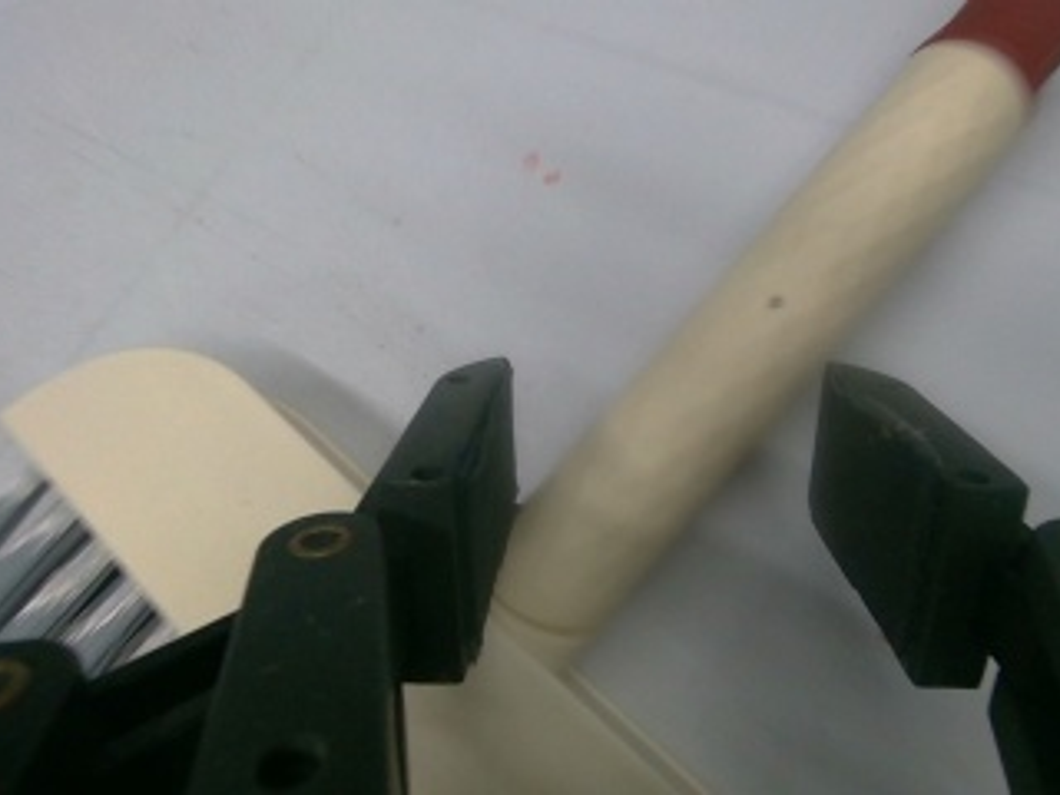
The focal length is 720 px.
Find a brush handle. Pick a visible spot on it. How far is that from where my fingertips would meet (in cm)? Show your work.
Where the fingertips would meet: at (665, 439), depth ≈ 11.2 cm
Brush handle: at (621, 495), depth ≈ 11.6 cm
Ahead = object depth - fingertip depth = 11.6 - 11.2 = 0.4 cm
Right of the fingertips ≈ -0.7 cm
Down from the fingertips ≈ 0.9 cm
Total distance = √(ahead² + right² + down²) = √(0.4² + (-0.7)² + 0.9²) = 1.2 cm
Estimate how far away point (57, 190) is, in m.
0.154
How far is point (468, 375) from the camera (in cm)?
9.4
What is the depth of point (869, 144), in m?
0.127
